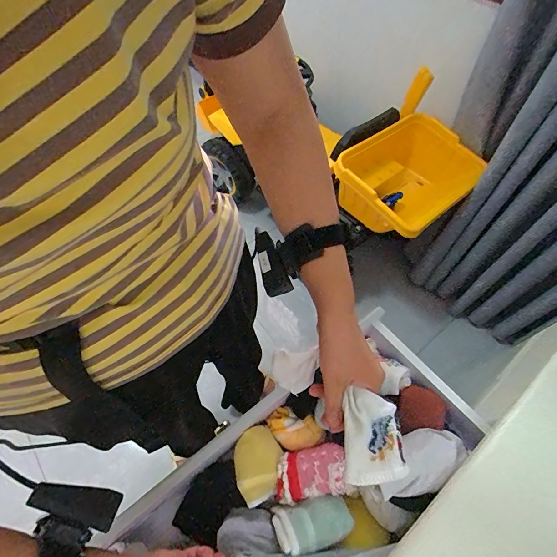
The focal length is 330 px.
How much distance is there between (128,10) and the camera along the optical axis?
5.95 inches

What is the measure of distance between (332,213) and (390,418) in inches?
8.31

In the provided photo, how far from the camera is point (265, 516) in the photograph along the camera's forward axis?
402 millimetres

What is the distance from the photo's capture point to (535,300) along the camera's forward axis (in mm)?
1007

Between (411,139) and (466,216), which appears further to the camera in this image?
(411,139)

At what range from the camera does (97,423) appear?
0.44 meters

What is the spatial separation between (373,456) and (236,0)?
14.82 inches

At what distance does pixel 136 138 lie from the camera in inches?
6.93

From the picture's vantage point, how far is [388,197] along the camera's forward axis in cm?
101.6

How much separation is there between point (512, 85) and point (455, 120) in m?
0.30

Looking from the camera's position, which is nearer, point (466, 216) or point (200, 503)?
point (200, 503)

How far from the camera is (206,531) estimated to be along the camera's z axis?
42.1 cm

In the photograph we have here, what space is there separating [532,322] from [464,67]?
0.82m

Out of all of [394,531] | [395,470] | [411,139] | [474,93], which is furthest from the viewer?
[411,139]

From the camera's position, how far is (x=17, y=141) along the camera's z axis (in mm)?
147

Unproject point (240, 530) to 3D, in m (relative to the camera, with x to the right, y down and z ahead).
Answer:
(-0.044, 0.294, 0.385)

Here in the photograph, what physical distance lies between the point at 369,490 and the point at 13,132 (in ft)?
1.59

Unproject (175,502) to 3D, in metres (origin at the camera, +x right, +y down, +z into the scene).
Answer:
(-0.138, 0.300, 0.442)

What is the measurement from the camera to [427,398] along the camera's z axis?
1.600 ft

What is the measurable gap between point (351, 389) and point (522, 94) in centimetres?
80.6

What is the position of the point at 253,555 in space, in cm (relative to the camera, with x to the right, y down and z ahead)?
(-2.8, 30.2, 36.0)

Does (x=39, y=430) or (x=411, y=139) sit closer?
(x=39, y=430)

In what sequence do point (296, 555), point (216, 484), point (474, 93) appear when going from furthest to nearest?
1. point (474, 93)
2. point (216, 484)
3. point (296, 555)
